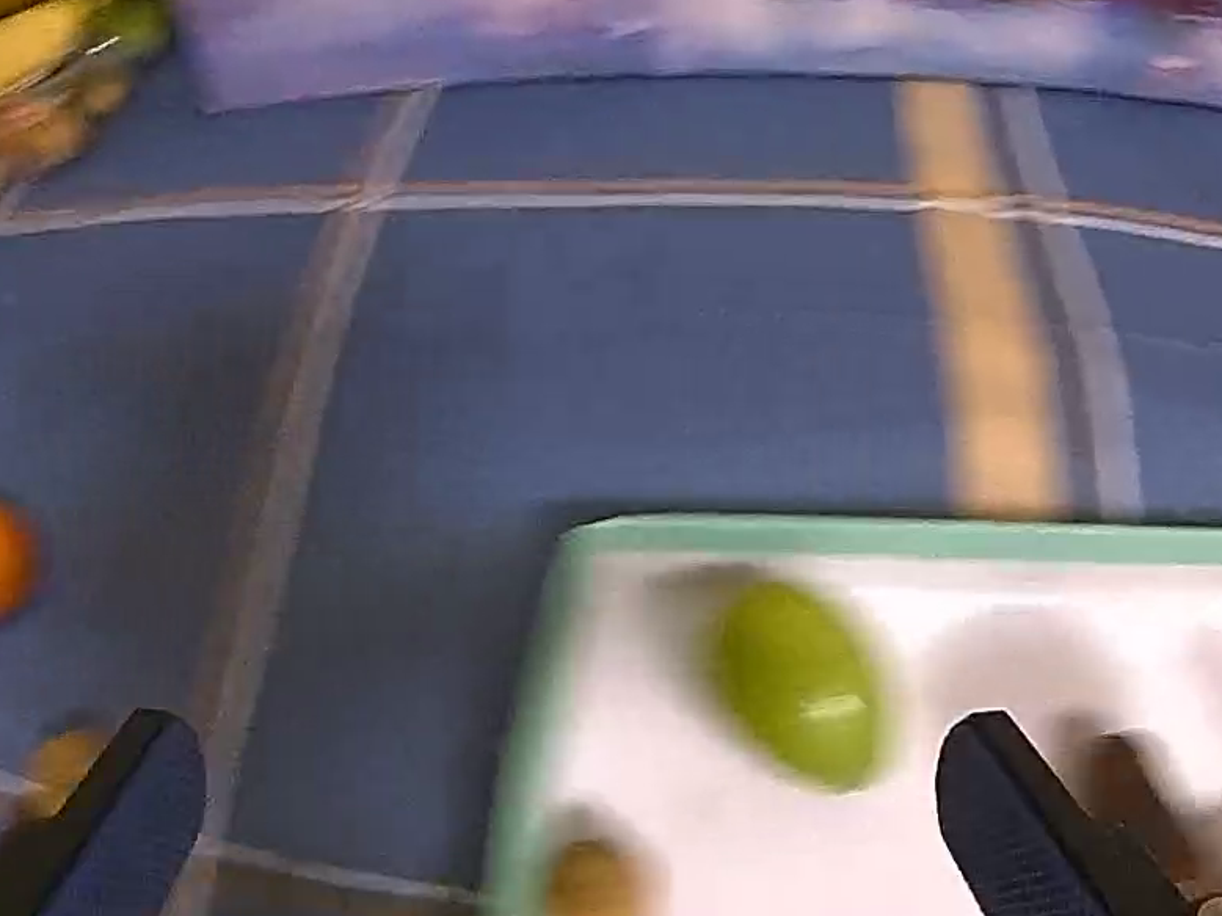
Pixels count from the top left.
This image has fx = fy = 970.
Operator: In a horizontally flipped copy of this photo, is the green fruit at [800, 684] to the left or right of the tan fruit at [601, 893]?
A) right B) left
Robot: B
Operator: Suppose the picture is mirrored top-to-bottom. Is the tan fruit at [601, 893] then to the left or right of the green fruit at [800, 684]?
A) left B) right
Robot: A
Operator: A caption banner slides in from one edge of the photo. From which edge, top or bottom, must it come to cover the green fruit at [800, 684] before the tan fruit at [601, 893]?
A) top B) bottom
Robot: A
